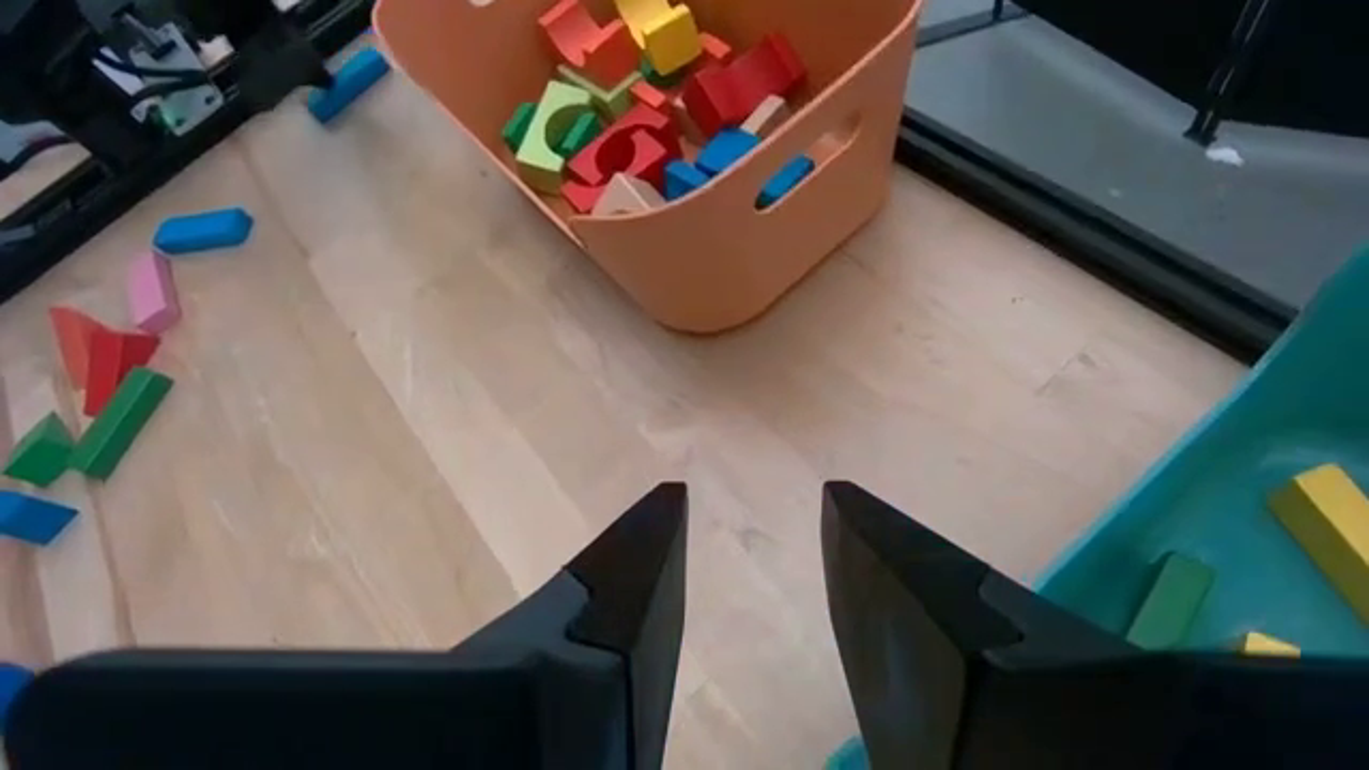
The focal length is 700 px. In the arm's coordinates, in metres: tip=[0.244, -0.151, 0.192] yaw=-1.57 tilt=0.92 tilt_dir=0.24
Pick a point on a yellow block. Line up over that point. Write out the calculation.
Yellow block: at (1318, 505)
Going straight down, the gripper lands at: (868, 673)
Error right in the image ≈ 0.159 m
Error up in the image ≈ 0.044 m
Image right, in the arm's axes = (cos(yaw), sin(yaw)) = (cos(-1.57), sin(-1.57)) = (0.001, -1.000)
Image up, in the arm's axes = (-sin(yaw), cos(yaw)) = (1.000, 0.001)
Move = error right × image right + error up × image up = 0.159 × (0.001, -1.000) + 0.044 × (1.000, 0.001) = (0.044, -0.159) m
Target = tip + move = (0.244, -0.151) + (0.044, -0.159) = (0.288, -0.310) m
Distance to move = √(0.044² + (-0.159)²) = 0.165 m
Lined up to begin with (within 0.02 m)? 0.165 ≥ 0.02, so no
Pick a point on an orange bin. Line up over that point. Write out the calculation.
Orange bin: at (706, 257)
Going straight down, the gripper lands at: (868, 673)
Error right in the image ≈ -0.040 m
Error up in the image ≈ 0.155 m
Image right, in the arm's axes = (cos(yaw), sin(yaw)) = (cos(-1.57), sin(-1.57)) = (0.001, -1.000)
Image up, in the arm's axes = (-sin(yaw), cos(yaw)) = (1.000, 0.001)
Move = error right × image right + error up × image up = -0.040 × (0.001, -1.000) + 0.155 × (1.000, 0.001) = (0.155, 0.040) m
Target = tip + move = (0.244, -0.151) + (0.155, 0.040) = (0.399, -0.111) m
Distance to move = √(0.155² + 0.040²) = 0.160 m
Lined up to begin with (within 0.02 m)? 0.160 ≥ 0.02, so no
